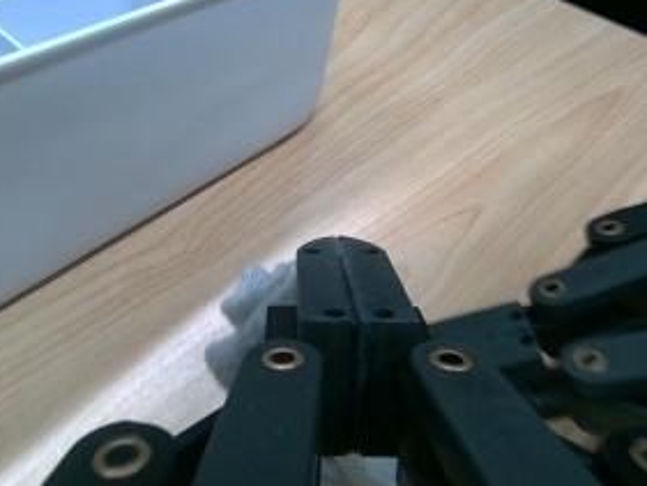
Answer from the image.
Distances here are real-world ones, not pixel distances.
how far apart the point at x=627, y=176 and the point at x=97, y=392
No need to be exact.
0.24 meters
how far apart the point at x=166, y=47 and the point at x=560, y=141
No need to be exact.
0.20 meters
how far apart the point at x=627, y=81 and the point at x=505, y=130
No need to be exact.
0.10 meters
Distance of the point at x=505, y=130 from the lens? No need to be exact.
0.25 meters
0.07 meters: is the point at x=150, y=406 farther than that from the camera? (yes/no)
Yes
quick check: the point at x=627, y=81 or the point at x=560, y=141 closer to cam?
The point at x=560, y=141
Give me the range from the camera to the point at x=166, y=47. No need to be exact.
0.14 meters
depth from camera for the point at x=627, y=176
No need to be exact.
0.24 meters
